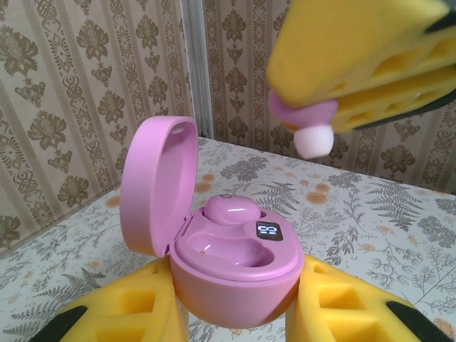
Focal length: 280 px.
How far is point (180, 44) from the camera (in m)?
0.734
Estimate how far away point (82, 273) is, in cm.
42.0
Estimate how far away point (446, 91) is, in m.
0.093
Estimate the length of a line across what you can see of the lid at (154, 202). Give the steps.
Actual size ≈ 3.7 cm
Endpoints: (147, 253), (168, 116)
Size in the image = √((168 - 147)² + (253 - 116)²) = 139 px
